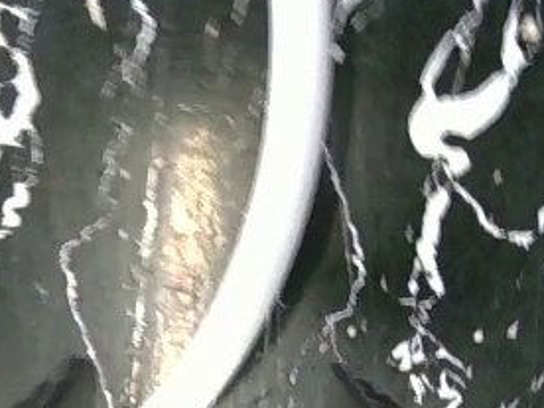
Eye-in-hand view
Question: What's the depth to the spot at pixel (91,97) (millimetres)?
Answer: It's about 216 mm away.

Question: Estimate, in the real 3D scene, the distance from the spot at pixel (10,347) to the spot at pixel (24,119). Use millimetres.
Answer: ~69 mm

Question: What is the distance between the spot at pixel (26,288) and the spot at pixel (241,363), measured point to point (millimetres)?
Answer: About 70 mm, straight-line.

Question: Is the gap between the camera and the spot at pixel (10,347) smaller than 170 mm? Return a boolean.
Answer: false

